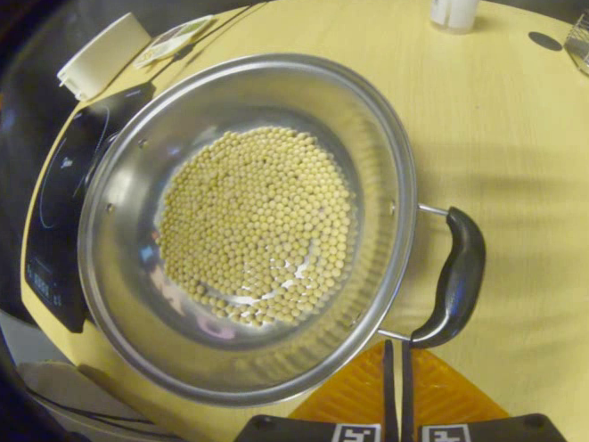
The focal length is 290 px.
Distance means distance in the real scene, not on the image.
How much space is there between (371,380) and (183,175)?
25.2 centimetres

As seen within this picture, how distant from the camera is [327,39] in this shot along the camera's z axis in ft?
1.024

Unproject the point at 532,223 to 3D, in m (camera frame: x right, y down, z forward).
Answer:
(0.179, 0.000, 0.162)

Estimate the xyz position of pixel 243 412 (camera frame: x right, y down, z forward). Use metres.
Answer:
(-0.061, 0.175, 0.190)

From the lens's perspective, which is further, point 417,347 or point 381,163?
point 381,163

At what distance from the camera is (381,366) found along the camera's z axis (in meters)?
0.104

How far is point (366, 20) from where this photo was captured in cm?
31.4

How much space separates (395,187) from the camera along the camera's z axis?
0.145 metres

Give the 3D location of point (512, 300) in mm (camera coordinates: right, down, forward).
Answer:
(150, 66, 151)

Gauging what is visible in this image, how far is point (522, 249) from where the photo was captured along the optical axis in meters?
0.160

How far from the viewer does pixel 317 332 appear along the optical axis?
0.171m

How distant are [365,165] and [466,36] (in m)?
0.290

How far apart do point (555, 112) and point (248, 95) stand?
30.5 centimetres

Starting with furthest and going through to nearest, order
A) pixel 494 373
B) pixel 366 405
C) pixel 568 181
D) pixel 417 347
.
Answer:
pixel 568 181 → pixel 494 373 → pixel 417 347 → pixel 366 405

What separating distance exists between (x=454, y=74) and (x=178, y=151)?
0.295m

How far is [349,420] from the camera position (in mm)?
72

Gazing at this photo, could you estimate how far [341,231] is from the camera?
0.671 feet

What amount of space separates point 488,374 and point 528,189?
173 mm

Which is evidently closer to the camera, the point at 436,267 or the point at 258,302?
the point at 436,267

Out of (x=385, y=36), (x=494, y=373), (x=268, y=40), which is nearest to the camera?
(x=494, y=373)

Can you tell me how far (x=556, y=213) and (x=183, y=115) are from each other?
0.341 m

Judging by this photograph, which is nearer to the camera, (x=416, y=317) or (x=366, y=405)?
(x=366, y=405)

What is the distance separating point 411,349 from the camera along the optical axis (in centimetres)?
11.6
